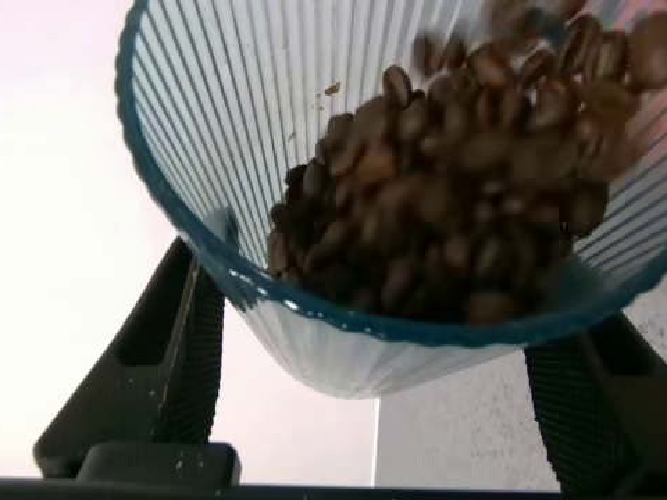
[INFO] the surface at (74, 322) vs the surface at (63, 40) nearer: The surface at (63, 40).
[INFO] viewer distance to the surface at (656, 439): 0.070 m.
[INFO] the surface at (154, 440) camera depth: 0.067 m.
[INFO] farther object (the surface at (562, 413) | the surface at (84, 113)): The surface at (84, 113).
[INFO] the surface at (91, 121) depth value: 0.368 m.
